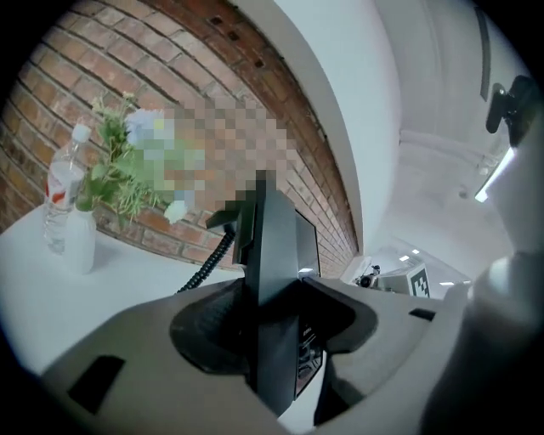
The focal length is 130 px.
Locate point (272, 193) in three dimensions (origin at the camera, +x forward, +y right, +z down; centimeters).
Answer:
(12.0, -0.1, -2.2)

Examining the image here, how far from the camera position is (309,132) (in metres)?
0.460

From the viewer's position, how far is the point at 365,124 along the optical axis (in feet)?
1.465

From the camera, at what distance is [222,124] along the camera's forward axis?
282 mm

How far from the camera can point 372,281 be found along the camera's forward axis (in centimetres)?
15.1

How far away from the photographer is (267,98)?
31.4cm

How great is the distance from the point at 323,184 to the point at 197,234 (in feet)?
2.025

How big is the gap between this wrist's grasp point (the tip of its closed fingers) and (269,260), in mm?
24

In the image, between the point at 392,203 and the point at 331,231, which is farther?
the point at 392,203

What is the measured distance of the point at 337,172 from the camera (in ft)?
2.264

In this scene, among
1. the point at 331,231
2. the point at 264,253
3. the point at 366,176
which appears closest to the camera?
the point at 264,253

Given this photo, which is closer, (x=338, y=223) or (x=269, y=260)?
(x=269, y=260)

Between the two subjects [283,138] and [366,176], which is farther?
[366,176]

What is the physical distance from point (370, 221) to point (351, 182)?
87.5 centimetres

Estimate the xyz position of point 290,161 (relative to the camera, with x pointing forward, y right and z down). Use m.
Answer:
(0.464, 0.064, -0.211)

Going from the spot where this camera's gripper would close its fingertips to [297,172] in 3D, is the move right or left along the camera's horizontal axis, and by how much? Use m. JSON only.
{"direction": "right", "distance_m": 0.088}

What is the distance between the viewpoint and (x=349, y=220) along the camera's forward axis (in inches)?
45.62

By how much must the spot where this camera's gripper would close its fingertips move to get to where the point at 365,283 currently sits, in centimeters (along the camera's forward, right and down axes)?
(5.1, 13.3, 5.0)

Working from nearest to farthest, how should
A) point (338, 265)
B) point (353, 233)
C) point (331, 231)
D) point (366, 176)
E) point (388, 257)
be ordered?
point (366, 176), point (331, 231), point (353, 233), point (338, 265), point (388, 257)

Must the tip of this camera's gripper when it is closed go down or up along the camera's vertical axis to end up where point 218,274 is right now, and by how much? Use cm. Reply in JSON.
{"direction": "down", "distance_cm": 15.6}

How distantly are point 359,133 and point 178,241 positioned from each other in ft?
2.599

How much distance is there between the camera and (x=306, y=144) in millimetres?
477

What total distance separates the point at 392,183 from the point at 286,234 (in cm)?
236.0

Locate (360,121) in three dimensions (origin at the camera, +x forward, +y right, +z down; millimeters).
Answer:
(412, 371, -404)

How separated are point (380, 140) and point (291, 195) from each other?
2.500 ft

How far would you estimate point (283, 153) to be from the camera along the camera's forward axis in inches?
17.01

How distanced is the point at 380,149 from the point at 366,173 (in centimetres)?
29.8
